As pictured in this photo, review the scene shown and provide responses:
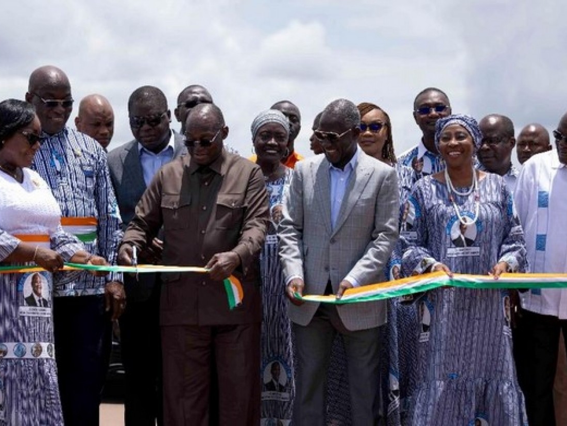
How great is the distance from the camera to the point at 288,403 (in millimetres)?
7473

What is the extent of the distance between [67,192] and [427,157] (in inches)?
111

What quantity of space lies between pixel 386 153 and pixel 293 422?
2.56 m

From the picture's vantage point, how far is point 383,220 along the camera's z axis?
22.5ft

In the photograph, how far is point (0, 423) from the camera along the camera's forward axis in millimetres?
6000

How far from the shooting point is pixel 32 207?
6137 millimetres

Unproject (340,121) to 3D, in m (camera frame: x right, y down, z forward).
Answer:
(0.38, -0.61, 6.84)

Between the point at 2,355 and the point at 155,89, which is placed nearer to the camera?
the point at 2,355

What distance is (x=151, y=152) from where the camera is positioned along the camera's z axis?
7.70 meters

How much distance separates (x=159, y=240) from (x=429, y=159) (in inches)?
90.1

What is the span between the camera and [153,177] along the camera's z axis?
23.1 ft

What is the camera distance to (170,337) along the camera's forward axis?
6.83 metres

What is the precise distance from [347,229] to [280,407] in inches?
60.1

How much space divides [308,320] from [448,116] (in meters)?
1.68

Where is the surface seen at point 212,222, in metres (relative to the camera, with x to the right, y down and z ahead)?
(-0.47, 0.06, 6.80)

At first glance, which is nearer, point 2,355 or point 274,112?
point 2,355

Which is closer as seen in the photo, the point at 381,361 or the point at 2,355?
the point at 2,355

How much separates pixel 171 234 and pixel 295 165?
1.00 meters

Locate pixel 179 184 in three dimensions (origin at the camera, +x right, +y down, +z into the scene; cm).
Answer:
(-70, -19, 691)

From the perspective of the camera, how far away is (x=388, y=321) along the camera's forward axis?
724 cm

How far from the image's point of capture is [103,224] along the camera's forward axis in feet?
23.5
